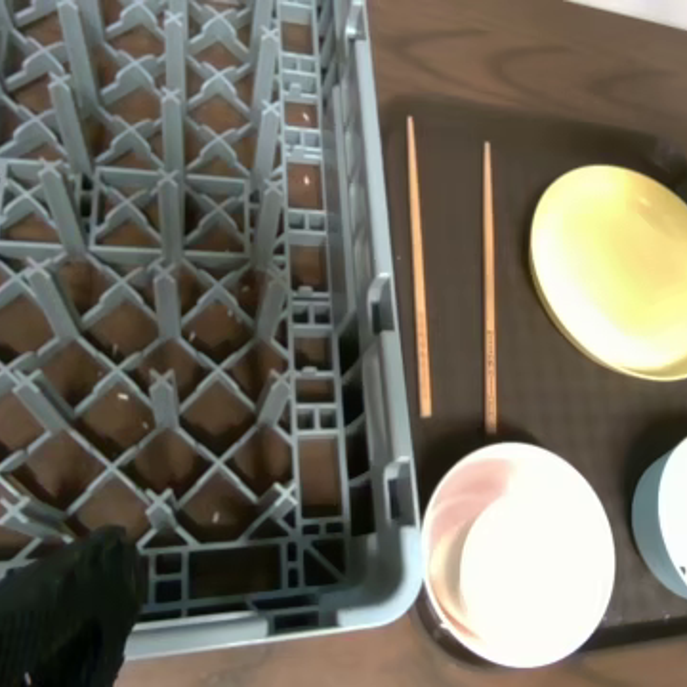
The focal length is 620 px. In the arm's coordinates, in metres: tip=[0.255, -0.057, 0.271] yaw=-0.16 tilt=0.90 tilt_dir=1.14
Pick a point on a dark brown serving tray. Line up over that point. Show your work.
Dark brown serving tray: at (607, 418)
Spot straight below the gripper: (249, 591)
Gap right in the picture ≈ 0.241 m
Gap up in the picture ≈ 0.120 m
Picture right, in the arm's axes = (cos(yaw), sin(yaw)) = (cos(-0.16), sin(-0.16)) = (0.987, -0.159)
Picture up, in the arm's axes = (-sin(yaw), cos(yaw)) = (0.159, 0.987)
Move = gap right · picture right + gap up · picture up = 0.241 · (0.987, -0.159) + 0.120 · (0.159, 0.987) = (0.257, 0.080) m
Goal = tip + move = (0.255, -0.057) + (0.257, 0.080) = (0.512, 0.023) m
Length of the move = √(0.257² + 0.080²) = 0.269 m
Already lined up (within 0.02 m)? 0.269 ≥ 0.02, so no
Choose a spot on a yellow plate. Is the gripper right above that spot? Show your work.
Yellow plate: at (632, 283)
Spot straight below the gripper: (249, 591)
Gap right in the picture ≈ 0.274 m
Gap up in the picture ≈ 0.234 m
Picture right, in the arm's axes = (cos(yaw), sin(yaw)) = (cos(-0.16), sin(-0.16)) = (0.987, -0.159)
Picture up, in the arm's axes = (-sin(yaw), cos(yaw)) = (0.159, 0.987)
Move = gap right · picture right + gap up · picture up = 0.274 · (0.987, -0.159) + 0.234 · (0.159, 0.987) = (0.308, 0.187) m
Goal = tip + move = (0.255, -0.057) + (0.308, 0.187) = (0.563, 0.130) m
Length of the move = √(0.308² + 0.187²) = 0.360 m
Lined up (within 0.02 m)? 0.360 ≥ 0.02, so no
